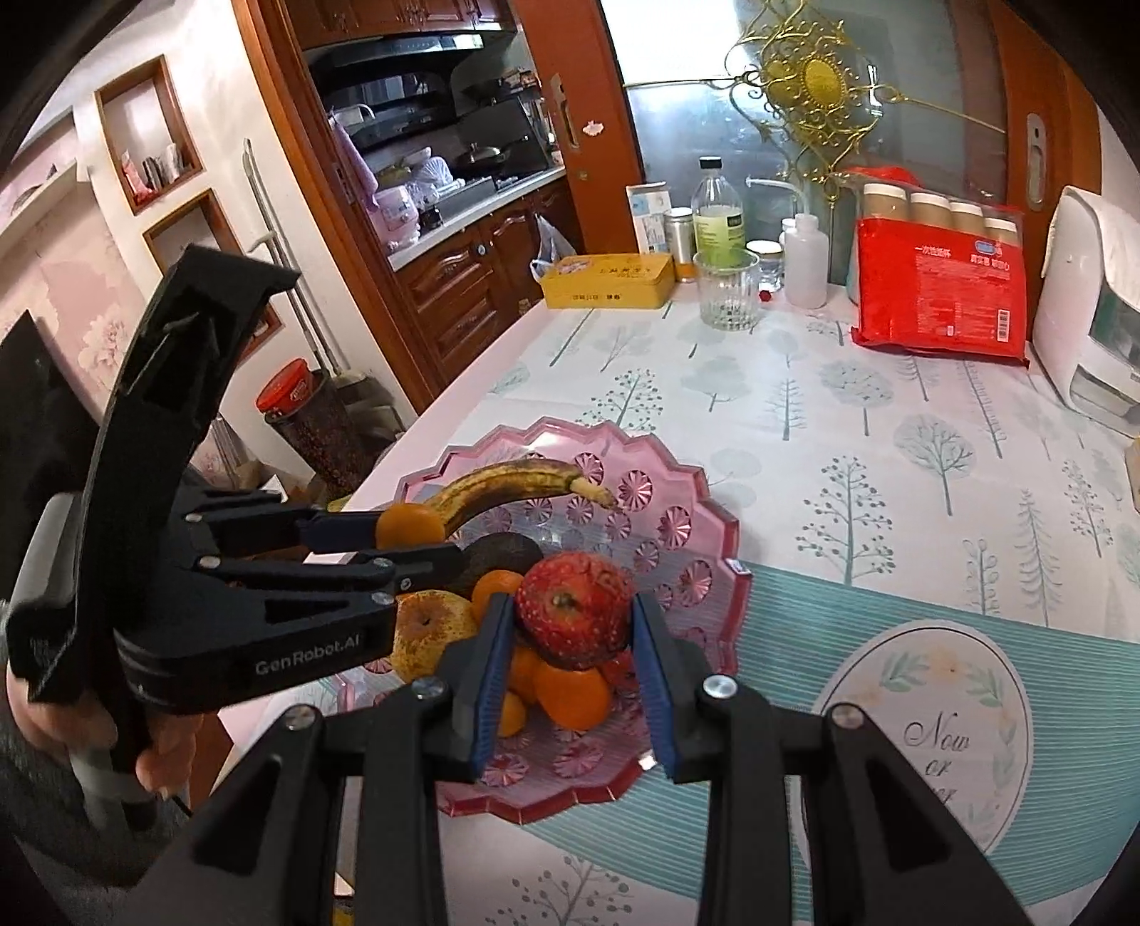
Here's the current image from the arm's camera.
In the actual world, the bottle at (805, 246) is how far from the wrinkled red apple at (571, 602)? It comes to 22.3 in.
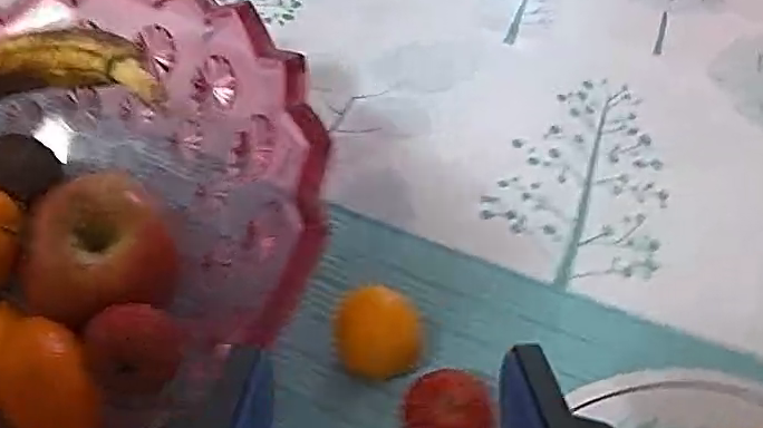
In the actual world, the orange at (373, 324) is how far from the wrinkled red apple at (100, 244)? It comes to 4.1 in.
